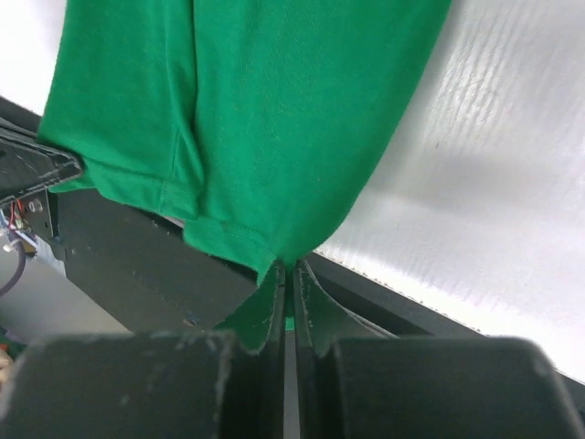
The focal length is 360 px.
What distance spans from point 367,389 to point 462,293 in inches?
5.72

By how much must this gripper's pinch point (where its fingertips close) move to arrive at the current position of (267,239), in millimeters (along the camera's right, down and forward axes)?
(-13, -9, 42)

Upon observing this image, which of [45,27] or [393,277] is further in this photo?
[45,27]

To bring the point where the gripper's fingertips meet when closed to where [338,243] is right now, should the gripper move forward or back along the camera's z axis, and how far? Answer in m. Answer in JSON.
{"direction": "forward", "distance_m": 0.033}

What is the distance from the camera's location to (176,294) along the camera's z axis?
27.8cm

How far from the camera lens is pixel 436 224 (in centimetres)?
15.4

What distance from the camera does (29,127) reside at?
316 millimetres

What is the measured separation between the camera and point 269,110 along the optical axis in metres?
0.169

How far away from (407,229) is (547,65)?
7.8 centimetres

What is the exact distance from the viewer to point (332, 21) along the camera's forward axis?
0.466 feet

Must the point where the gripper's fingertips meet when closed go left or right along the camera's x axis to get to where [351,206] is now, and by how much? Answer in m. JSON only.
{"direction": "right", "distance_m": 0.028}

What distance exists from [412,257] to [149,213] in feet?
0.622

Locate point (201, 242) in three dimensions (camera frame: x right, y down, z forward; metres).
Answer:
(-0.057, 0.012, 0.219)

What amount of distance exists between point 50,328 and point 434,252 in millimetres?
480

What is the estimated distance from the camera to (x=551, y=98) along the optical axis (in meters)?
0.118

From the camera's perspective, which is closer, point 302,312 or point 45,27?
point 302,312

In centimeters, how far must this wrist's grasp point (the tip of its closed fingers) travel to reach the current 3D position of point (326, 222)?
3.0

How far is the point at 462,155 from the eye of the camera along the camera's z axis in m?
0.138

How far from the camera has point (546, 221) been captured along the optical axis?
13.1 centimetres

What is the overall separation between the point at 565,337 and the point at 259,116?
0.162 metres

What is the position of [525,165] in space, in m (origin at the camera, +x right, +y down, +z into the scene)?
(0.084, -0.021, 0.128)

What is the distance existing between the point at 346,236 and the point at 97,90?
163mm

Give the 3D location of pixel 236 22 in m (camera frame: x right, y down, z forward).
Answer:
(-0.027, -0.093, 0.164)

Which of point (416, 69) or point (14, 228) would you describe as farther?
point (14, 228)

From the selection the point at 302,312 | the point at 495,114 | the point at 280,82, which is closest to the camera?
the point at 302,312

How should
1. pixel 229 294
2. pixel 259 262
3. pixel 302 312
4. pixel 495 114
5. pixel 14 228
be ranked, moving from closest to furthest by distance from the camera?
pixel 302 312 < pixel 495 114 < pixel 259 262 < pixel 229 294 < pixel 14 228

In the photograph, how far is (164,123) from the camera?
0.204 m
